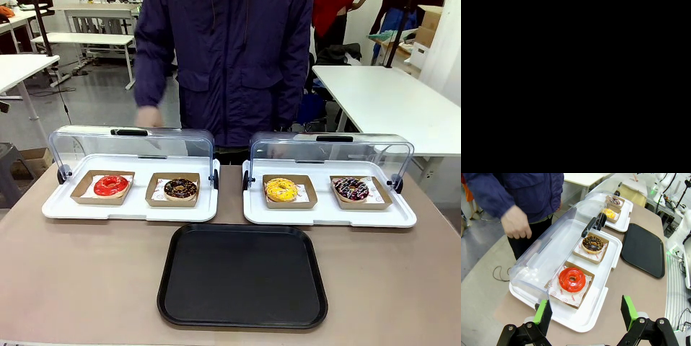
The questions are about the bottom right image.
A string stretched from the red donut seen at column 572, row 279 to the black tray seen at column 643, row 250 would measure 17 in.
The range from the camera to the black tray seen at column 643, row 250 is 25 in.
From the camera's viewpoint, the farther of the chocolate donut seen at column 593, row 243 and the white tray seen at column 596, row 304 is the chocolate donut.
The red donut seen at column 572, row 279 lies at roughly 18 in from the camera.
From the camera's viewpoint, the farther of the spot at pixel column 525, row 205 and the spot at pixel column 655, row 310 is the spot at pixel column 525, row 205.
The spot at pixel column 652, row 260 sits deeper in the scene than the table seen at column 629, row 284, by 4 in.
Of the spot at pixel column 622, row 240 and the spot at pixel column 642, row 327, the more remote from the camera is the spot at pixel column 622, row 240.
